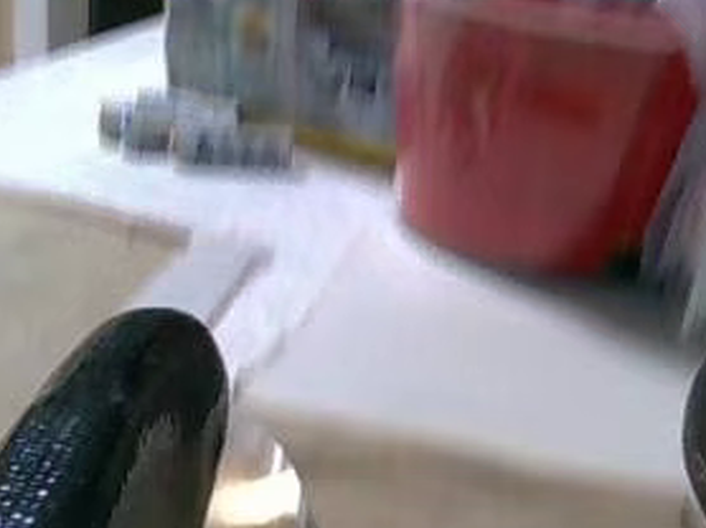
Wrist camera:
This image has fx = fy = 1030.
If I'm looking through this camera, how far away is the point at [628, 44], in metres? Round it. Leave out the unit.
0.29
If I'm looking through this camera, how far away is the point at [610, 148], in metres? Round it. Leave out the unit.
0.30
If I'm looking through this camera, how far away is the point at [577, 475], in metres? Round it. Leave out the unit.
0.22
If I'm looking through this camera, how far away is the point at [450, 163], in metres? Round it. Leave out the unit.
0.33
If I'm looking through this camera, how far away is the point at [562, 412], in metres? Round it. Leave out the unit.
0.25
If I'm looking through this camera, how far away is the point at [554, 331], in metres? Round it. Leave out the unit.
0.30
